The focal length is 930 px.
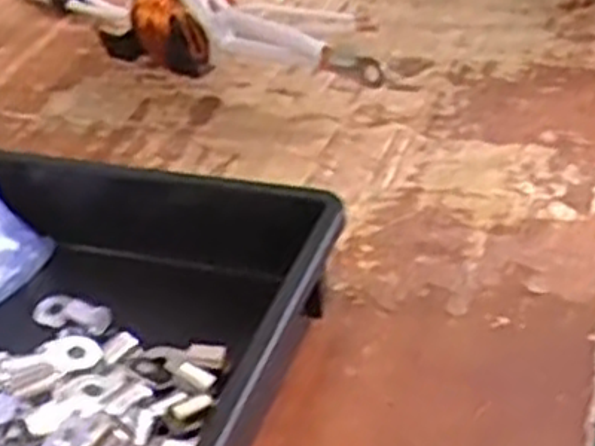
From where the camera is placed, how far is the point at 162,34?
79.1cm

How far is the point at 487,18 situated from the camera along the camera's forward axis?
84.8cm

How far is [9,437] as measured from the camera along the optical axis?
45.4cm

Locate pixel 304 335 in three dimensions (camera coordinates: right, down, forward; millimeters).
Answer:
(4, 63, 523)

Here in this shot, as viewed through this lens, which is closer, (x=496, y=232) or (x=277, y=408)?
(x=277, y=408)

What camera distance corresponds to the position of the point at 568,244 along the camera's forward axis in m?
0.561

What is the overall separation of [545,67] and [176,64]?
307mm

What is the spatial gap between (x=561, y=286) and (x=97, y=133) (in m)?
0.397

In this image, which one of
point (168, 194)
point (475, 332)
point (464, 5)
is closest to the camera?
point (475, 332)

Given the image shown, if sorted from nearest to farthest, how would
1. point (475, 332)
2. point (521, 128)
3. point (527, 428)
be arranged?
point (527, 428)
point (475, 332)
point (521, 128)

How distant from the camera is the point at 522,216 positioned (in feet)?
1.934

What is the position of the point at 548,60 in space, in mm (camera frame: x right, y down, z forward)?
(205, -133, 761)

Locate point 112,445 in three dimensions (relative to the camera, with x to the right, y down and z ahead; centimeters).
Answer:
(-8.2, 9.8, 41.3)

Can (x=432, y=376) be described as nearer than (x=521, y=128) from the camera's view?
Yes

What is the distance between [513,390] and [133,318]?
256 millimetres

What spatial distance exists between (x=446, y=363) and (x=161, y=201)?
0.199 meters

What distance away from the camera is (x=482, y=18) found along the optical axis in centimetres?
85.0

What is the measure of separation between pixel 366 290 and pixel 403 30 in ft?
1.210

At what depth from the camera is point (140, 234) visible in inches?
22.99

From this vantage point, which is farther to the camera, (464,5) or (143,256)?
(464,5)

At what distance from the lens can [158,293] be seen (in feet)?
1.954

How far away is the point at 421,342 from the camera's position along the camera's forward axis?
50.8 cm
